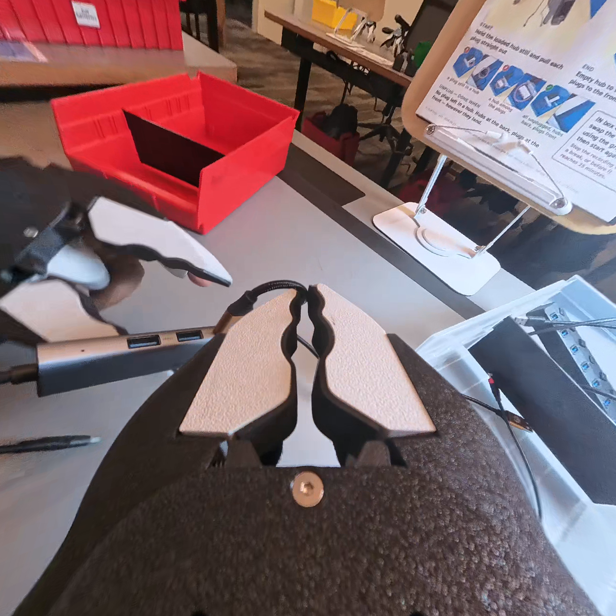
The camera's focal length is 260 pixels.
**Pixel x=499, y=614 and pixel x=448, y=194: distance, in inches?**
Approximately 80.1 inches.

**Which is at a greater distance from the camera, pixel x=32, y=3 or pixel x=448, y=194?**
Pixel x=448, y=194.

**Any idea how far pixel x=424, y=328 is from pixel x=377, y=209, in inches?**
Approximately 11.1 inches.

**Between pixel x=579, y=343 and pixel x=377, y=209, how much farther out is the latter, in inches?**
Approximately 7.8 inches.

**please estimate depth for pixel x=424, y=328
Answer in inches.**
Approximately 14.4 inches.

